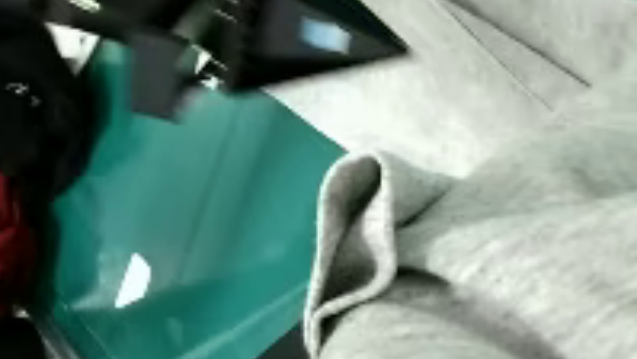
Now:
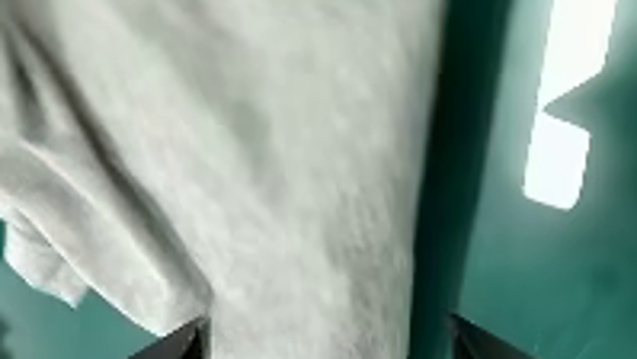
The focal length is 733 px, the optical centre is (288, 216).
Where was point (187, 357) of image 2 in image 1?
on the gripper
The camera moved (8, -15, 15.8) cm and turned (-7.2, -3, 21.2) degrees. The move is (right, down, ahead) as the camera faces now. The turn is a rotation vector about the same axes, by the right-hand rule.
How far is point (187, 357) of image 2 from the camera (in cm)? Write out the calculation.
Same point in image 1: it moves with the camera, so can't triangulate
Depth by eye: about 14.9 cm
